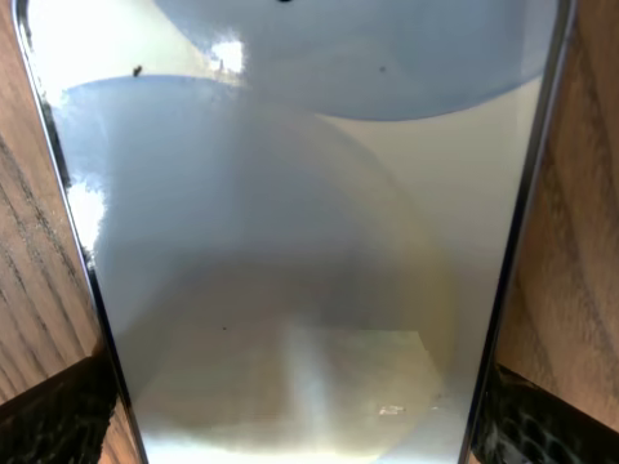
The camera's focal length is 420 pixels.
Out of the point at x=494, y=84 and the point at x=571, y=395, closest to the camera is the point at x=494, y=84.
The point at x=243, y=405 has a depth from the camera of 3 inches.
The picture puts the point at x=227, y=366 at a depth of 3 inches.
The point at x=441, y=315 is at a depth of 3 inches.
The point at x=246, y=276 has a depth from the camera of 3 inches.
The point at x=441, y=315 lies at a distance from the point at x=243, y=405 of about 2 inches.
